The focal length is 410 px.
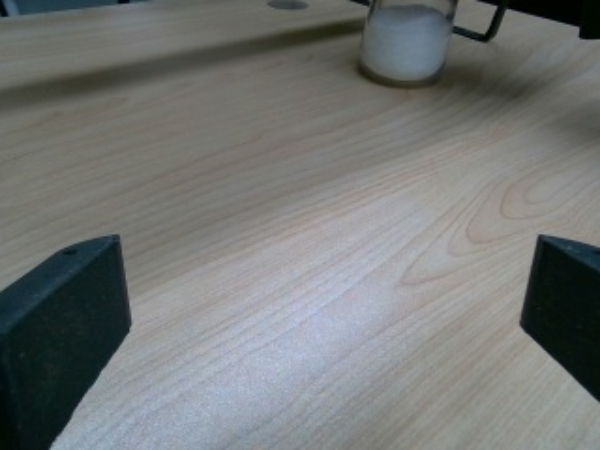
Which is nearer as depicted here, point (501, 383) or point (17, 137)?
point (501, 383)

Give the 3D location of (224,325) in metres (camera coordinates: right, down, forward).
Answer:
(-0.019, 0.025, 0.102)

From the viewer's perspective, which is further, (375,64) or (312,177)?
(375,64)

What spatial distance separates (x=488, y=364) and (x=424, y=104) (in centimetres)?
15.6

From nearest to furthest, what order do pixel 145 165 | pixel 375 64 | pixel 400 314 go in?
1. pixel 400 314
2. pixel 145 165
3. pixel 375 64

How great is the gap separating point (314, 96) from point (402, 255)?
4.72 inches

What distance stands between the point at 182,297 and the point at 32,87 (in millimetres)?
163

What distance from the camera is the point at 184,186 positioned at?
0.477 ft

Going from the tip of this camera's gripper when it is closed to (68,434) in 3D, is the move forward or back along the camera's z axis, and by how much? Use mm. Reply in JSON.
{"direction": "back", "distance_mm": 35}

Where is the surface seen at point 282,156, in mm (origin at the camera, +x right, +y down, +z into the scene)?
(-7, -28, 167)

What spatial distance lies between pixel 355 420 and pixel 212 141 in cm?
12.5

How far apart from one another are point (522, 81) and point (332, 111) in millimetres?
140

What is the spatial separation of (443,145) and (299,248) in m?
0.098

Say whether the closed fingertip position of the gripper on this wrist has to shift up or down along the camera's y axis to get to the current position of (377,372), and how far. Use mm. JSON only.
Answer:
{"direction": "down", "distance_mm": 27}

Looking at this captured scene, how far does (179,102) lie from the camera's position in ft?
0.648

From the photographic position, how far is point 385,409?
0.090 meters

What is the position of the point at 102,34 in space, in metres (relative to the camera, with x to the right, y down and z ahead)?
(-0.134, -0.129, 0.268)

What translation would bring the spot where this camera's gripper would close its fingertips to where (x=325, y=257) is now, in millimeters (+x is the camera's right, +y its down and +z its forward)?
(3, 2, 10)

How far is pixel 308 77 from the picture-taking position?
0.236m

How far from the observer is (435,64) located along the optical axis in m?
0.229

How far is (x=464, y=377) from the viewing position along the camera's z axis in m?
0.098

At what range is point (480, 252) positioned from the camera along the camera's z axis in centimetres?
13.3

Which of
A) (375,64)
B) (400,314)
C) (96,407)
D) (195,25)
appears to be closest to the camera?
(96,407)

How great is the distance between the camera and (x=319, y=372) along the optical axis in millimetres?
95

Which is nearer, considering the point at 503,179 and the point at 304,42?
the point at 503,179

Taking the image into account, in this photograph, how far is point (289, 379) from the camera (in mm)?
93

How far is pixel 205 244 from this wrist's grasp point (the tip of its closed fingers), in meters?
0.035
